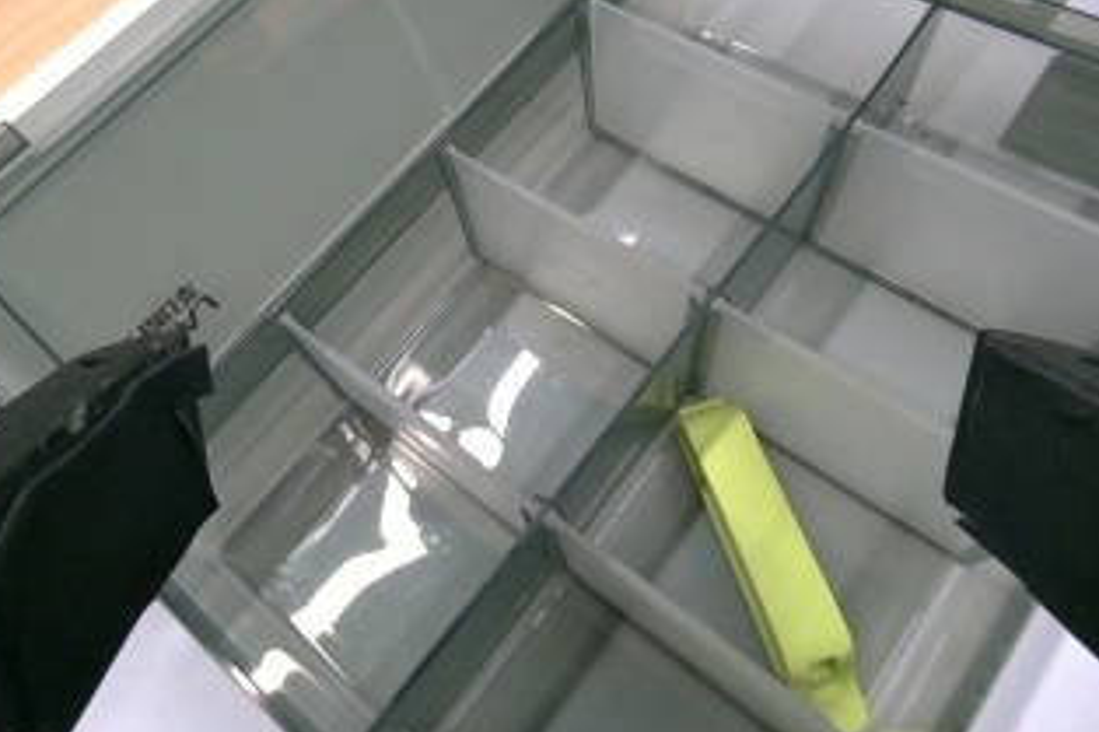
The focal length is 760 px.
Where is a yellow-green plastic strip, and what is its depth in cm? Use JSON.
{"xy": [768, 562], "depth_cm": 14.2}
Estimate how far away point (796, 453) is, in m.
0.162
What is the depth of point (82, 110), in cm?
24.1
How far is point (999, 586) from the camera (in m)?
0.147
